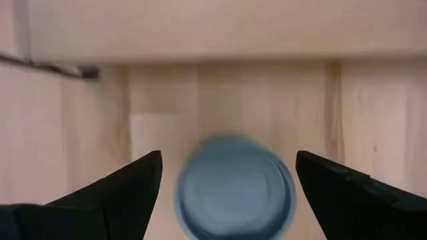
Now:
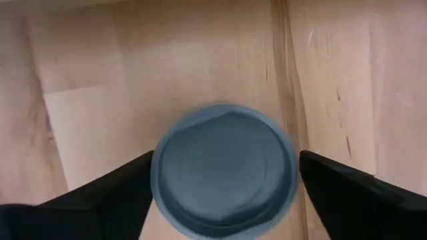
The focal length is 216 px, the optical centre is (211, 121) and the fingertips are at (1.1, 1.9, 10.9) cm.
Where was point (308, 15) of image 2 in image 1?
[357, 77]
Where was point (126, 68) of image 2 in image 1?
[200, 103]
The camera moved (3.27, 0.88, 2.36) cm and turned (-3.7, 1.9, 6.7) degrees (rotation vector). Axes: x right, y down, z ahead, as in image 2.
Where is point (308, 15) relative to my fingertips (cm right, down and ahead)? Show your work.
Same point in image 1: (357, 77)
Lens distortion: small
Without the rotation = (357, 77) rotated by (3.7, -1.9, -6.7) degrees = (342, 47)
Parallax in x = 342 − 308 = 34 px
Pixels from centre = 342 − 211 = 131 px
Depth = (focal length × move right − pixels from centre × move ahead) ÷ parallax = (216 × 3.27 − 131 × 2.36) ÷ 34 = (706.32 − 309.16) ÷ 34 = 397.16 ÷ 34 = 11.7 cm
Right of the camera = (x − centre x) × depth ÷ focal length = (308 − 211) × 11.7 ÷ 216 = 5.3 cm
Down from the camera = (y − centre y) × depth ÷ focal length = (15 − 121) × 11.7 ÷ 216 = -5.7 cm
From the fingertips = (right, down, depth) − fingertips = (5.3, -5.7, 11.7) − (1.1, 1.9, 10.9) = (4.2, -7.6, 0.8) cm
If I closed now, would that point be between the fingertips? no
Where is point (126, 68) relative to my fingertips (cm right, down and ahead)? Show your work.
Same point in image 1: (200, 103)
Lens distortion: small
Without the rotation = (200, 103) rotated by (3.7, -1.9, -6.7) degrees = (190, 91)
Parallax in x = 190 − 126 = 64 px
Pixels from centre = 190 − 211 = -21 px
Depth = (focal length × move right − pixels from centre × move ahead) ÷ parallax = (216 × 3.27 − (-21) × 2.36) ÷ 64 = (706.32 − (-49.56)) ÷ 64 = 755.88 ÷ 64 = 11.8 cm
Right of the camera = (x − centre x) × depth ÷ focal length = (126 − 211) × 11.8 ÷ 216 = -4.6 cm
Down from the camera = (y − centre y) × depth ÷ focal length = (68 − 121) × 11.8 ÷ 216 = -2.9 cm
From the fingertips = (right, down, depth) − fingertips = (-4.6, -2.9, 11.8) − (1.1, 1.9, 10.9) = (-5.7, -4.8, 0.9) cm
If I closed now, would that point be between the fingertips? no
